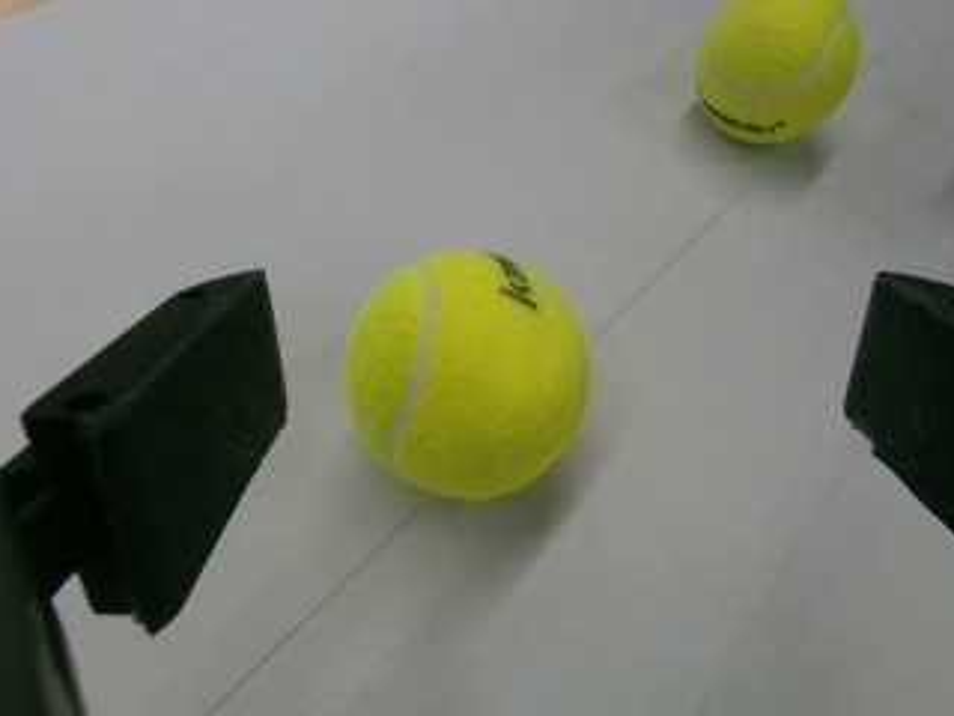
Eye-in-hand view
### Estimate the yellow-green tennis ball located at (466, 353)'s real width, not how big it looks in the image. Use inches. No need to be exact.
Roughly 2 inches.

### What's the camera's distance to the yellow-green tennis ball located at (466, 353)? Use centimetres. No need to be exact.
The depth is 15 centimetres.

